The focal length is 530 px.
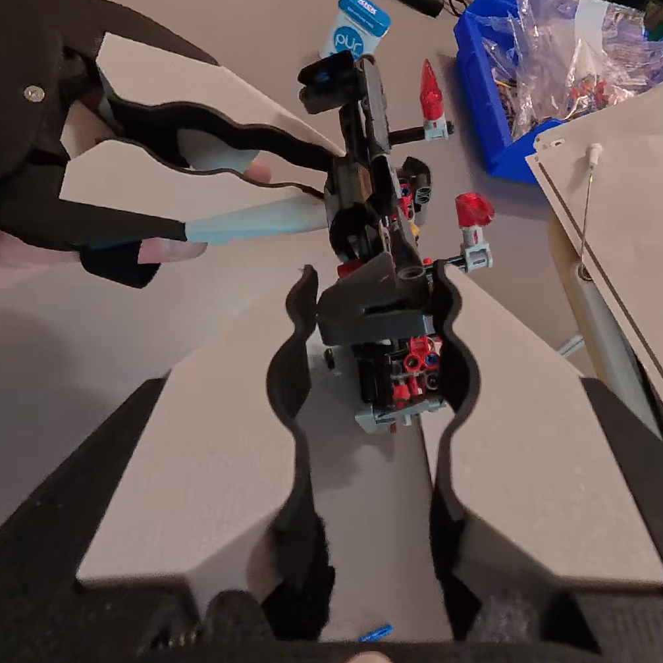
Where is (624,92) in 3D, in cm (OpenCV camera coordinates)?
(34.4, -27.9, 58.2)

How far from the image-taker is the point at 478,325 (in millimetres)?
105

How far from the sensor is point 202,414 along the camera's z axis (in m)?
0.087

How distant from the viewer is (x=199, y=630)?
6.8 cm

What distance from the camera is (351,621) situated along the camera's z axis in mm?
353

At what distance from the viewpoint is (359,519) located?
0.380 metres

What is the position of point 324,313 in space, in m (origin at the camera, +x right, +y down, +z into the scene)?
(-0.001, -0.005, 0.140)

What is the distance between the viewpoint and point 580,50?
1.846 ft

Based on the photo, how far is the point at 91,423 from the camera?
34.8 centimetres

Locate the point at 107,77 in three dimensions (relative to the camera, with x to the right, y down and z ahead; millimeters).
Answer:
(-78, -91, 194)

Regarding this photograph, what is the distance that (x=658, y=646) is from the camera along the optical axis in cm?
5.4

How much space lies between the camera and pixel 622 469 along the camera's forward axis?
0.241 feet
